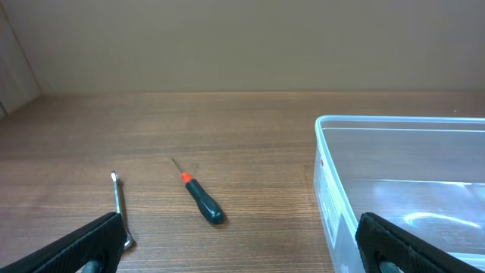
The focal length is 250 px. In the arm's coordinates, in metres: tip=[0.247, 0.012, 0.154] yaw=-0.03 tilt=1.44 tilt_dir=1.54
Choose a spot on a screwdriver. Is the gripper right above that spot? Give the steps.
Screwdriver: at (209, 208)
Spot straight below the gripper: below the picture
Offset right in the picture ≈ -0.041 m
Offset up in the picture ≈ 0.139 m
Picture right, in the arm's axes = (cos(yaw), sin(yaw)) = (cos(-0.03), sin(-0.03)) = (1.000, -0.030)
Picture up, in the arm's axes = (-sin(yaw), cos(yaw)) = (0.030, 1.000)
Move = offset right × picture right + offset up × picture up = -0.041 × (1.000, -0.030) + 0.139 × (0.030, 1.000) = (-0.037, 0.140) m
New position = tip + move = (0.247, 0.012) + (-0.037, 0.140) = (0.210, 0.152) m
Distance to move = √((-0.037)² + 0.140²) = 0.145 m
Lined up (within 0.02 m)? 0.145 ≥ 0.02, so no
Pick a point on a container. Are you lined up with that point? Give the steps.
Container: at (399, 164)
Spot straight below the gripper: below the picture
Offset right in the picture ≈ 0.211 m
Offset up in the picture ≈ 0.195 m
Picture right, in the arm's axes = (cos(yaw), sin(yaw)) = (cos(-0.03), sin(-0.03)) = (1.000, -0.030)
Picture up, in the arm's axes = (-sin(yaw), cos(yaw)) = (0.030, 1.000)
Move = offset right × picture right + offset up × picture up = 0.211 × (1.000, -0.030) + 0.195 × (0.030, 1.000) = (0.217, 0.189) m
New position = tip + move = (0.247, 0.012) + (0.217, 0.189) = (0.464, 0.201) m
Distance to move = √(0.217² + 0.189²) = 0.288 m
Lined up (within 0.02 m)? 0.288 ≥ 0.02, so no
